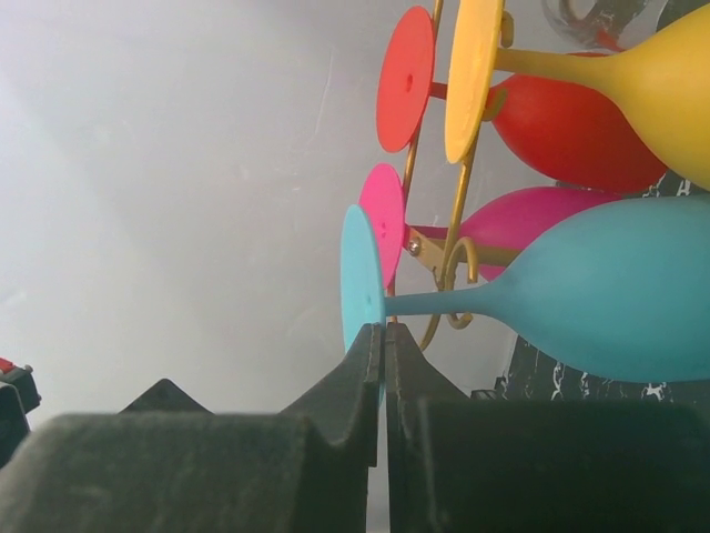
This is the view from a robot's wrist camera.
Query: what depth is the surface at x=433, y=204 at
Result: 687 millimetres
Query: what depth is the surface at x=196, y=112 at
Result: 590 millimetres
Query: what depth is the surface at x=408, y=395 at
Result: 85 millimetres
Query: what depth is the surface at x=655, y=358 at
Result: 138 millimetres
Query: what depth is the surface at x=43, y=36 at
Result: 539 millimetres
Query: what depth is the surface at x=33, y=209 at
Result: 589 millimetres
